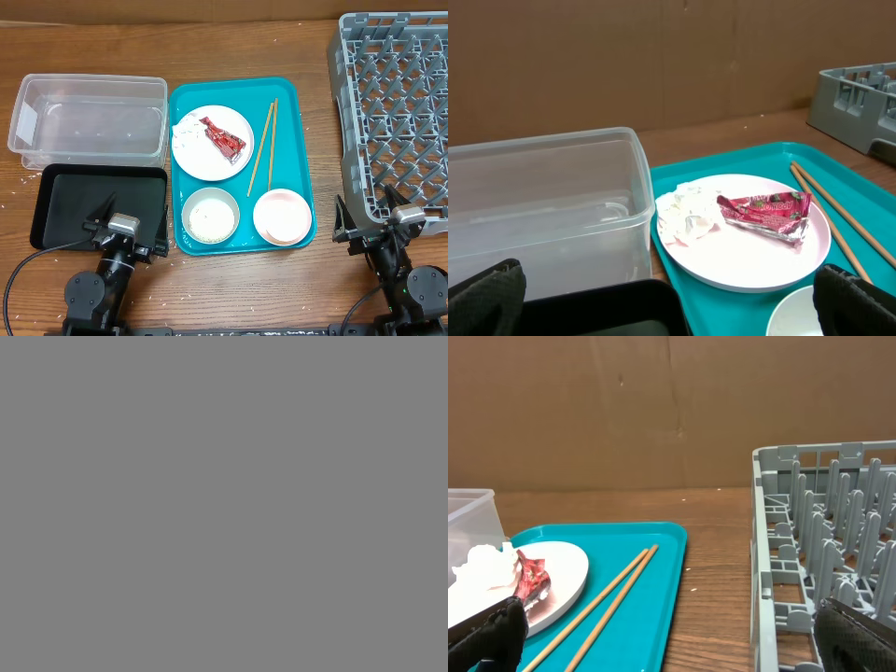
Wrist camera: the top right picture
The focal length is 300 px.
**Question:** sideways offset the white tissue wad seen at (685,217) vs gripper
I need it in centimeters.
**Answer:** Approximately 1.7 cm right.

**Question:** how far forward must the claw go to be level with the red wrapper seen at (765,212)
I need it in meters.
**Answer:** About 0.207 m.

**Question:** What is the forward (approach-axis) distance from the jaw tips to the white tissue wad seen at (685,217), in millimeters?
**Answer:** 226 mm from the fingertips.

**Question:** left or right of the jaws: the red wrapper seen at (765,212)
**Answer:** That's right.

